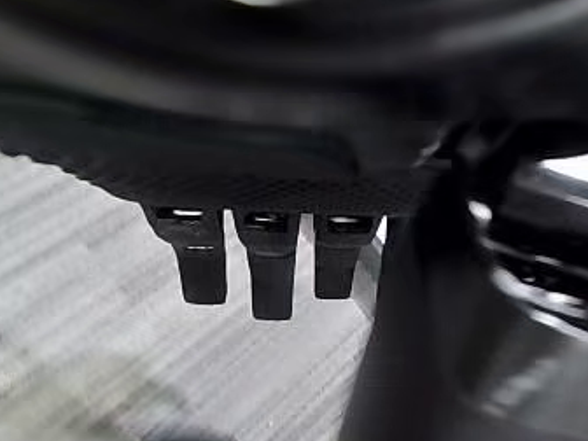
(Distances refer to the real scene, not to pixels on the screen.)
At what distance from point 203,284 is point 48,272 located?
52.5 cm

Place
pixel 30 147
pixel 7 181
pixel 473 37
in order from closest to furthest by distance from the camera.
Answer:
pixel 473 37 → pixel 30 147 → pixel 7 181

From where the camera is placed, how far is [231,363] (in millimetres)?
673

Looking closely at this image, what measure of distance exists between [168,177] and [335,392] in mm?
686

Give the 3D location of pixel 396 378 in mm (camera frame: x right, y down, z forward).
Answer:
(14, 21, 67)

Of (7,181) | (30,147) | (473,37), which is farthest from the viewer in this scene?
(7,181)

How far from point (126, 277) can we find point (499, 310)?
644mm

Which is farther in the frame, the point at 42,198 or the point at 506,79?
the point at 42,198

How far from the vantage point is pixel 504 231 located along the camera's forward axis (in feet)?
0.223

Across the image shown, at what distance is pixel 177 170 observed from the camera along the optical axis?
76mm

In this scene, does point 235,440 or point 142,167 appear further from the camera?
point 235,440

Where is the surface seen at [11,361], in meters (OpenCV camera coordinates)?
(-0.305, 0.154, 0.586)

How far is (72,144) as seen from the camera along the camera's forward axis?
0.069 meters

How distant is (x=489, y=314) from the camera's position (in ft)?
0.193

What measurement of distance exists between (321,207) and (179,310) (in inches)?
24.06

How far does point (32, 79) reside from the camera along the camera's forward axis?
58 millimetres

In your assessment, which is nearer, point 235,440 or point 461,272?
point 461,272

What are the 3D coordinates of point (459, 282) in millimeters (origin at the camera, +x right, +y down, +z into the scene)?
(20, 7, 62)

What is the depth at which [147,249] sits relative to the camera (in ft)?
2.225

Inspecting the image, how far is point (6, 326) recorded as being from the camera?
595 millimetres

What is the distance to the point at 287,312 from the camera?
0.201 m

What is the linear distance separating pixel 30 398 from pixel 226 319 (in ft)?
0.771

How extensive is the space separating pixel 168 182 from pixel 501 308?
5.0 centimetres
